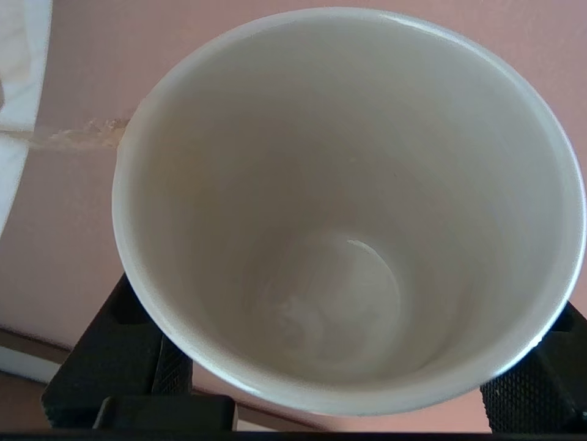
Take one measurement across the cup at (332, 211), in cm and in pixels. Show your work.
Real size ~ 7.5 cm
Opposite edges: (112, 211), (586, 211)
Apparent size = 586 - 112 = 474 px
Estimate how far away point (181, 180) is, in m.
0.085
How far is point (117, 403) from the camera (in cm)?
5.9
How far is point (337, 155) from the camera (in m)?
0.109
